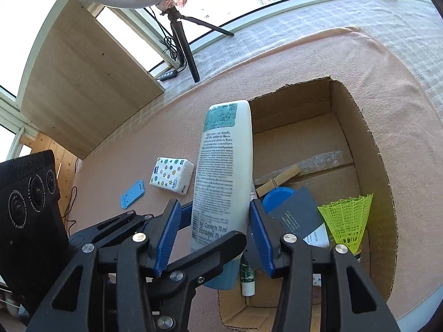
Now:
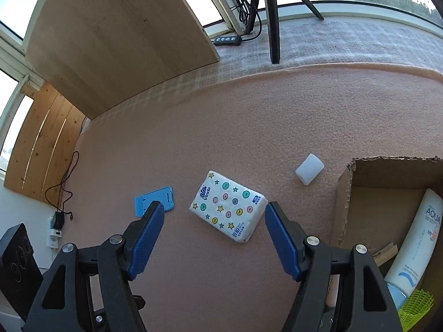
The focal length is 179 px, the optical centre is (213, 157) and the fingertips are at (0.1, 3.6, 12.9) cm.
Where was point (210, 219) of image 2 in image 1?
[160, 183]
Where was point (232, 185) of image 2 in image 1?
[169, 160]
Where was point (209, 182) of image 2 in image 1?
[157, 163]
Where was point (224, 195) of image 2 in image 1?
[165, 167]
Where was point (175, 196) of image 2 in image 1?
[144, 183]
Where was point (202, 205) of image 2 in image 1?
[155, 177]
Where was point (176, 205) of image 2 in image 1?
[146, 189]
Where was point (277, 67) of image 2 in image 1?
[197, 84]
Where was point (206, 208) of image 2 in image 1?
[157, 178]
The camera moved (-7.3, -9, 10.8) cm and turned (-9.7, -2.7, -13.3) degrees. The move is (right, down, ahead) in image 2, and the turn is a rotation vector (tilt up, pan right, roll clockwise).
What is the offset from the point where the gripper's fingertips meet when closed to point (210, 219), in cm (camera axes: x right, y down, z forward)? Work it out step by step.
In image 1: (160, 183)
Lens distortion: small
With the camera's turn undone = (160, 183) rotated by (9.7, 2.7, 13.3) degrees = (168, 141)
Parallax in y = 141 - 219 = -78 px
Pixels from centre = 141 - 157 = -16 px
Depth = (focal length * move down - pixels from centre * move ahead) / parallax = (179 * (-9) - (-16) * 10.8) / (-78) = (-1611 - (-172.8)) / (-78) = -1438.2 / (-78) = 18.4 cm
Right of the camera ≈ -0.4 cm
Down from the camera ≈ 6.7 cm
From the fingertips = (right, down, depth) - fingertips = (-0.4, 6.7, 18.4) - (0.1, 3.6, 12.9) = (-0.5, 3.1, 5.5) cm
Between the fingers? no
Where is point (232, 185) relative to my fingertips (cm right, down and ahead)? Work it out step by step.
In image 1: (169, 160)
Lens distortion: small
With the camera's turn undone = (169, 160) rotated by (9.7, 2.7, 13.3) degrees = (181, 121)
Parallax in y = 121 - 185 = -64 px
Pixels from centre = 121 - 157 = -36 px
Depth = (focal length * move down - pixels from centre * move ahead) / parallax = (179 * (-9) - (-36) * 10.8) / (-64) = (-1611 - (-388.8)) / (-64) = -1222.2 / (-64) = 19.1 cm
Right of the camera = (x - centre x) * depth / focal length = (232 - 213) * 19.1 / 179 = 2.0 cm
Down from the camera = (y - centre y) * depth / focal length = (185 - 157) * 19.1 / 179 = 3.0 cm
From the fingertips = (right, down, depth) - fingertips = (2.0, 3.0, 19.1) - (0.1, 3.6, 12.9) = (1.9, -0.6, 6.2) cm
Between the fingers? no
